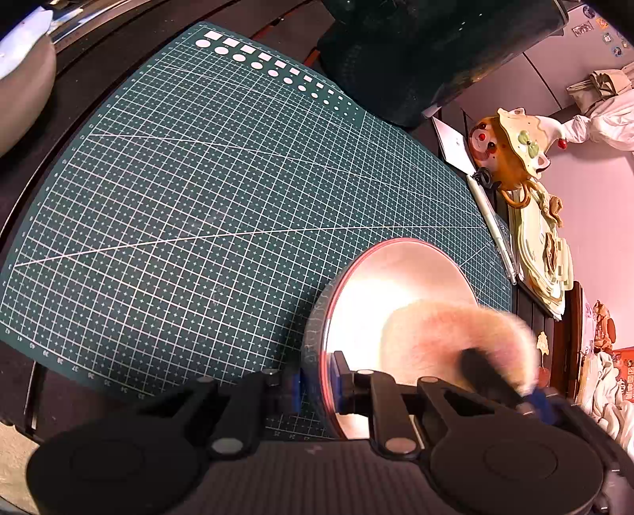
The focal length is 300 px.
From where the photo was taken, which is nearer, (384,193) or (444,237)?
(384,193)

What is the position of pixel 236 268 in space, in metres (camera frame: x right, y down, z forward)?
(-0.043, -0.012, 0.158)

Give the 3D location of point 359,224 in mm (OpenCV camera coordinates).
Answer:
(33, -47, 205)

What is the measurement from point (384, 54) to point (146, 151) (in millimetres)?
203

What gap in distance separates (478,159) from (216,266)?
1.124 feet

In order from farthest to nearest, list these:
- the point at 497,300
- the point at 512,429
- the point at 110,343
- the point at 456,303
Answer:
the point at 497,300 → the point at 456,303 → the point at 110,343 → the point at 512,429

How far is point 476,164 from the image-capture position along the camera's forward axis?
0.32 m

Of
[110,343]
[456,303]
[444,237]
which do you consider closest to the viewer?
[110,343]

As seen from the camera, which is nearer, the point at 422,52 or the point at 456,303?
the point at 456,303

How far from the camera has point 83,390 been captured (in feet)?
0.35

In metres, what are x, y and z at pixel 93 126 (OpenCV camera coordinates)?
(-0.138, -0.103, 0.124)

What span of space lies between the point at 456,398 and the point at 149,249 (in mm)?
152

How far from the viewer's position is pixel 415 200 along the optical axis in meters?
0.24

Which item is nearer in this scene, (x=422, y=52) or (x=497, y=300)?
(x=422, y=52)

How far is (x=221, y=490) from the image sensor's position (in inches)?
1.77

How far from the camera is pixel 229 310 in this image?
0.15 metres

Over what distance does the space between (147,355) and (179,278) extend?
4.3cm

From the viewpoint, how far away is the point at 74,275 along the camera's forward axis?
114 millimetres

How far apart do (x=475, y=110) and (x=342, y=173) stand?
1662 mm

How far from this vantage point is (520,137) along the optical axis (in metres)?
0.26

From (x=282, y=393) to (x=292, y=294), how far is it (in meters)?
0.08

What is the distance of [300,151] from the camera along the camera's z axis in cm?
19.3

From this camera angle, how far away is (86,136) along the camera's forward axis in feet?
0.40
